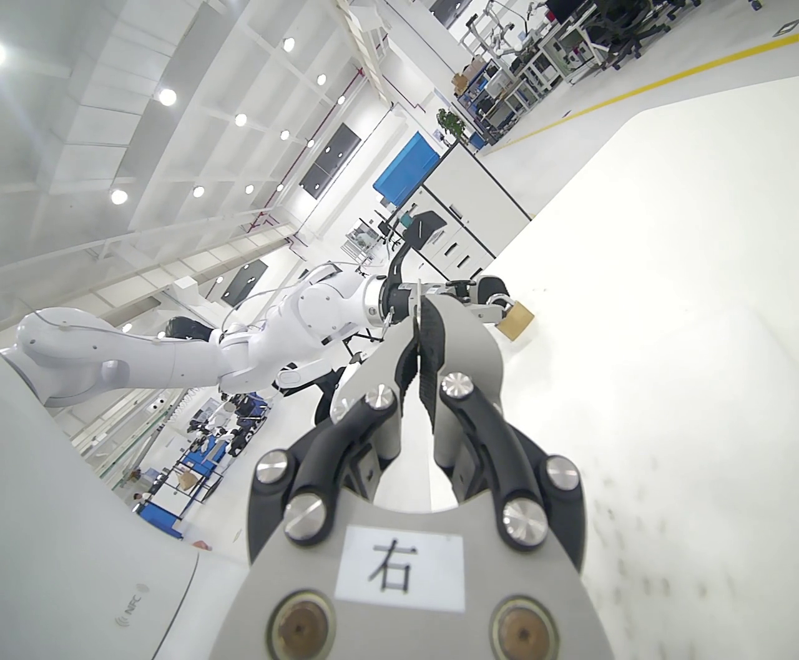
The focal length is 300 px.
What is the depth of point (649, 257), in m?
0.295
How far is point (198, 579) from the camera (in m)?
0.287
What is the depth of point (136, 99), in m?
2.847
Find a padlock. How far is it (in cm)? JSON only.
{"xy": [516, 321], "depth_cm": 38.9}
